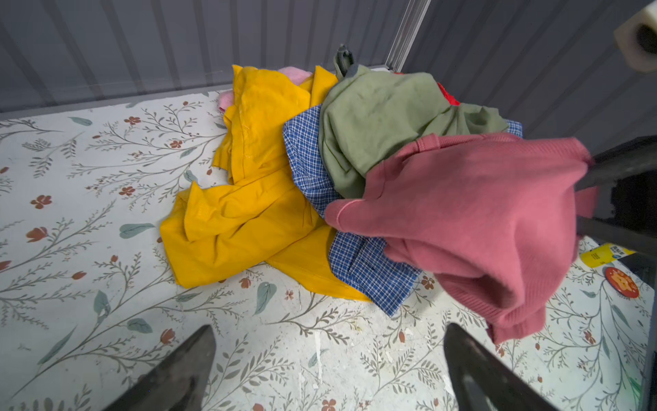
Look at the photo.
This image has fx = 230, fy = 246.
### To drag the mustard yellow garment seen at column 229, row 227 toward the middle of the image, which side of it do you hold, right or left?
right

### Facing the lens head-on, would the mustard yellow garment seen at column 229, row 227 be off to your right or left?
right

